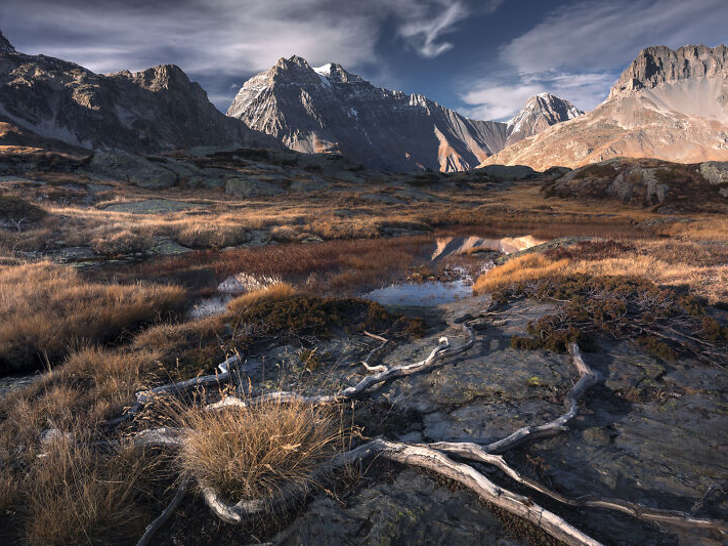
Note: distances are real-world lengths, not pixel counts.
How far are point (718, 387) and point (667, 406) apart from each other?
1.06m

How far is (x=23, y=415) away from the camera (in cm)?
363

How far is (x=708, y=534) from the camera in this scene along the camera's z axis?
2.77 m

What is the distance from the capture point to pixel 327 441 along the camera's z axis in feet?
10.6

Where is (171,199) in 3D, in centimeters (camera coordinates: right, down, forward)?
(-2322, -889, 3853)

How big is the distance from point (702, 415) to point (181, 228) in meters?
24.6

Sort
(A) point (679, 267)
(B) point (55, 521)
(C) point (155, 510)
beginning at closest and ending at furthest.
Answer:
(B) point (55, 521) → (C) point (155, 510) → (A) point (679, 267)

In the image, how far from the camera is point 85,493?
254 centimetres

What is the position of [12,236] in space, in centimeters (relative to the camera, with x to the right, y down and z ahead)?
(-1838, -194, 1623)

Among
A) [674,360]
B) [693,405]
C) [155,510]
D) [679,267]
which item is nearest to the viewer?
[155,510]

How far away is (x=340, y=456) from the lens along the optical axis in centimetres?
341

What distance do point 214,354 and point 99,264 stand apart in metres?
13.1

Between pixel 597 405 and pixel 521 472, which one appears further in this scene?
pixel 597 405

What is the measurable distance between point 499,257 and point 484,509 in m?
16.6

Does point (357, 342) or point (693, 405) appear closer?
point (693, 405)

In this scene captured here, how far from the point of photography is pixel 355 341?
282 inches

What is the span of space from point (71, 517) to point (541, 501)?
3786mm

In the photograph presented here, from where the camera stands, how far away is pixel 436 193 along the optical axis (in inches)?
2803

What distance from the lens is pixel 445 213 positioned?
38360mm

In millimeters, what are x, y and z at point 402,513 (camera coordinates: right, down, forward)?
(306, 2006, 2950)

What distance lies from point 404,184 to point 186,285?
230ft

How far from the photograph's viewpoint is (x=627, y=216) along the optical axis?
1368 inches
